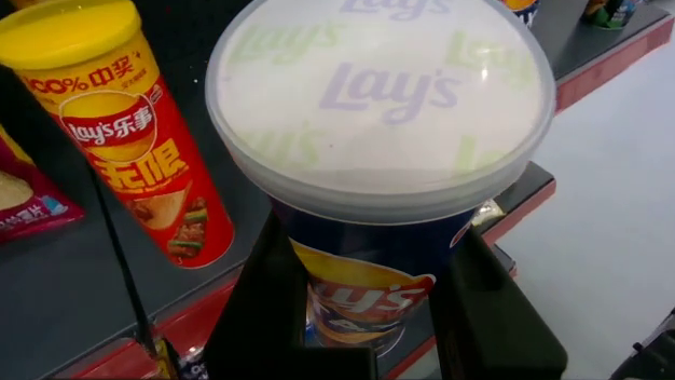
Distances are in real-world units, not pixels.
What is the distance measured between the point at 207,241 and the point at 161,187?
0.075m

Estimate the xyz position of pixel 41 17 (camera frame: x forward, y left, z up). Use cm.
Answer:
(18.8, 15.8, 9.2)

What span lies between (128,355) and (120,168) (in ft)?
0.529

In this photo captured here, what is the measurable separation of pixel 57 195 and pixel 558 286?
1.375m

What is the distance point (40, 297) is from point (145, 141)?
0.213 m

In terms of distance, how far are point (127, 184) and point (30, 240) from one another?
0.697 feet

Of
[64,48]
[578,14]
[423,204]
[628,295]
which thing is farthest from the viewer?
[628,295]

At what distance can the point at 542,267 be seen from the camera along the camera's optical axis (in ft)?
4.036

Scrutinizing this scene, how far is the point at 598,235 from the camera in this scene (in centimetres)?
125.4

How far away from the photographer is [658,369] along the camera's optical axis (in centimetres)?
38.9

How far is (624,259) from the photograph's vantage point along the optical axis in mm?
1206

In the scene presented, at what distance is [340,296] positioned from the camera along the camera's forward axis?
88mm

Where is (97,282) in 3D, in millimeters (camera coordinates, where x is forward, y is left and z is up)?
(313, 218, -84)

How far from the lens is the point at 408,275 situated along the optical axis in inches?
2.98

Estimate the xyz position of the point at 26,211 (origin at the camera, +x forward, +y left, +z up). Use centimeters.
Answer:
(33.3, 29.9, -2.0)

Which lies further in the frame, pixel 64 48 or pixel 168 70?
pixel 168 70

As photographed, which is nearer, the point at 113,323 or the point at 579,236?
the point at 113,323

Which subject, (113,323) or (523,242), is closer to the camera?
(113,323)

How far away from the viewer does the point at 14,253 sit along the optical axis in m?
0.339

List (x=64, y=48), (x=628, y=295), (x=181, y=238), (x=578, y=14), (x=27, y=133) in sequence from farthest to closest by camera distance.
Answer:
(x=628, y=295), (x=578, y=14), (x=27, y=133), (x=181, y=238), (x=64, y=48)

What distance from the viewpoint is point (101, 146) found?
0.205 m

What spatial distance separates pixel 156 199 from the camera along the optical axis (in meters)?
0.246

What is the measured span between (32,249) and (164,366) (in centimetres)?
18.4
